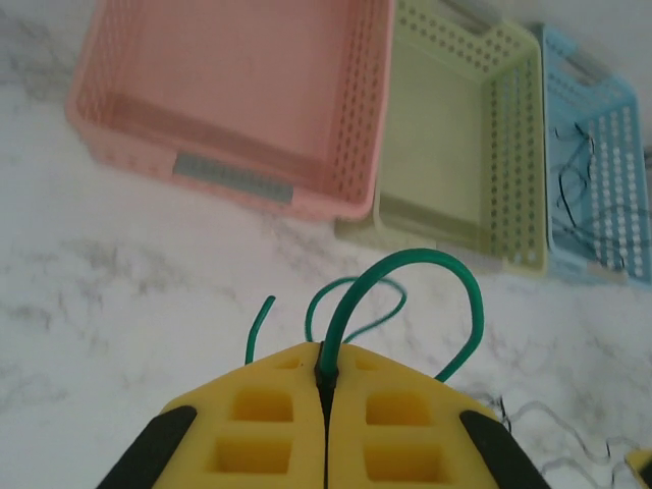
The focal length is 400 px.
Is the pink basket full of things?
No, it looks empty.
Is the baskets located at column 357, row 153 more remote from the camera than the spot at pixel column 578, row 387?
No.
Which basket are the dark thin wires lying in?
The blue basket
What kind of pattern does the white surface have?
It has a marble-like pattern of grey veins on white.
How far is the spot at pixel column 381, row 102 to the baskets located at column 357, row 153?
The vector from the spot at pixel column 381, row 102 to the baskets located at column 357, row 153 has a length of 4.6 centimetres.
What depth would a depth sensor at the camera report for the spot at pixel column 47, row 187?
The image puts the spot at pixel column 47, row 187 at a depth of 28.4 centimetres.
